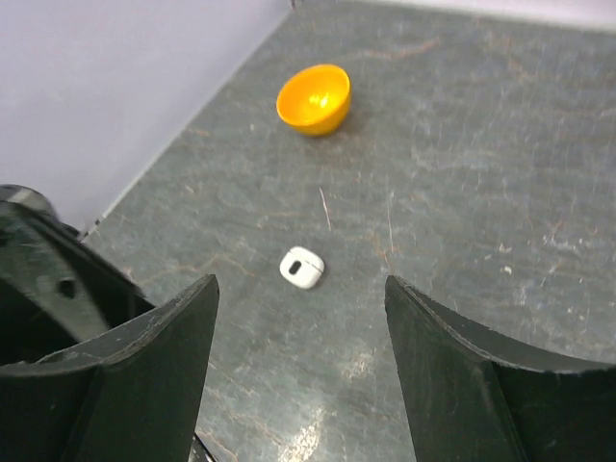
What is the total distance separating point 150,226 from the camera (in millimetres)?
623

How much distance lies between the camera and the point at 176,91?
0.757m

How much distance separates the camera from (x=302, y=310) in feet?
1.485

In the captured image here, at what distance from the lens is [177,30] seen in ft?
2.309

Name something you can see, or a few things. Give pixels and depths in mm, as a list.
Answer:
- grey tabletop [462,192]: 446 mm

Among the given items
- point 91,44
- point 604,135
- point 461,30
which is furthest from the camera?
point 91,44

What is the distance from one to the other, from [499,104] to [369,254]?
0.859 feet

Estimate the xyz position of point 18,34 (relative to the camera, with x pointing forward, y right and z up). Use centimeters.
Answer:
(54.9, -42.3, 29.0)

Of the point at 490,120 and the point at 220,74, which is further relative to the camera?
the point at 220,74

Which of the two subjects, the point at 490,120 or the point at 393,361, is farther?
the point at 490,120

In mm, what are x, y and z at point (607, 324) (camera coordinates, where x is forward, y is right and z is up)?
(336, 272, -84)

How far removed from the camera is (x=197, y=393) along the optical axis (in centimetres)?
12.1

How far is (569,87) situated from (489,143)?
0.120 metres

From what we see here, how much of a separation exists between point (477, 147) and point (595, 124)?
12.5 centimetres

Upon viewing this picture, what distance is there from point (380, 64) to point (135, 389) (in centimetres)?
62.2

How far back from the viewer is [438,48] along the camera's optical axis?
0.570 meters

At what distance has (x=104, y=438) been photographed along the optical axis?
0.216 feet

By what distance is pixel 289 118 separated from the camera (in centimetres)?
55.3
